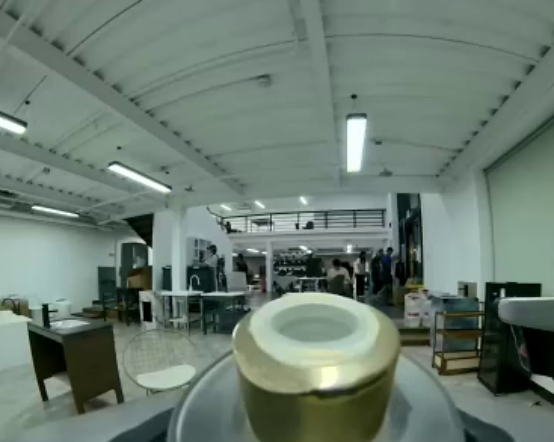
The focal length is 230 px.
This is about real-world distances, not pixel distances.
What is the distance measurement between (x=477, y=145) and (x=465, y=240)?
1.405 meters

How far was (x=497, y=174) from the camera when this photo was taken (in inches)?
88.06

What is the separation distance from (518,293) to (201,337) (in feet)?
14.912

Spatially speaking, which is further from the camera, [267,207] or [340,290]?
[267,207]

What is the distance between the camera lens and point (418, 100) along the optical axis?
2.056 meters

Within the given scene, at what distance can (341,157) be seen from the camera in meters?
3.496

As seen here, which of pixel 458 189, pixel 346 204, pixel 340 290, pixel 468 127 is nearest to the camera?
pixel 468 127

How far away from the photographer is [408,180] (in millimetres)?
3883

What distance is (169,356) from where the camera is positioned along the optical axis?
2565 millimetres

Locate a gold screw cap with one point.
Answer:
[317, 391]

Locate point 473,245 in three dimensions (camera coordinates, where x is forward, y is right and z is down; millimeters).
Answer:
(2521, 2741, 221)

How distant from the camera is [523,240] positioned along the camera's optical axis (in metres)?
1.716

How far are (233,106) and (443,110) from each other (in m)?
2.288

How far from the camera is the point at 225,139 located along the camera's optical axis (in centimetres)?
313.1

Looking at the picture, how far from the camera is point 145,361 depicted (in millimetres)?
2401

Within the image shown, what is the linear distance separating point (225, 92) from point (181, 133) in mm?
982

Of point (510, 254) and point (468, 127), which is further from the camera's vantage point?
point (468, 127)

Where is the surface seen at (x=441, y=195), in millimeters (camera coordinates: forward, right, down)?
(3700, 3049, -610)
